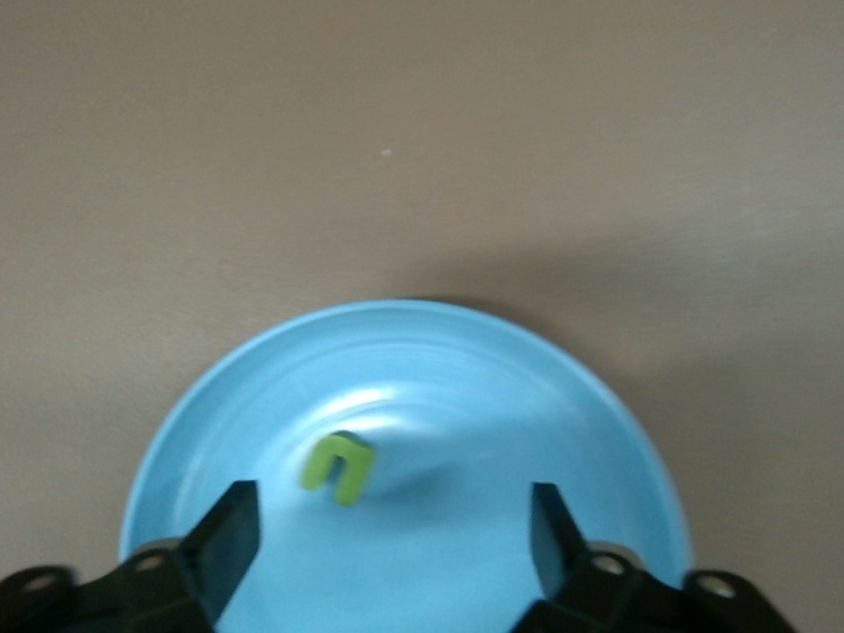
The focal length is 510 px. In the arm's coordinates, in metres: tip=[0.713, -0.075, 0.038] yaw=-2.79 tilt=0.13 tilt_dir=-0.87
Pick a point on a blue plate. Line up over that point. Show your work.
Blue plate: at (472, 409)
Spot straight below the gripper: (403, 485)
Error right in the picture ~ 0.027 m
Error up in the picture ~ 0.030 m
Picture right, in the arm's axes = (cos(yaw), sin(yaw)) = (cos(-2.79), sin(-2.79)) = (-0.939, -0.344)
Picture up, in the arm's axes = (-sin(yaw), cos(yaw)) = (0.344, -0.939)
Move = error right * picture right + error up * picture up = 0.027 * (-0.939, -0.344) + 0.030 * (0.344, -0.939) = (-0.015, -0.037) m
New position = tip + move = (0.713, -0.075) + (-0.015, -0.037) = (0.698, -0.112) m
Length of the move = sqrt((-0.015)**2 + (-0.037)**2) = 0.040 m
Lined up before the move (within 0.02 m)? 0.040 >= 0.02, so no
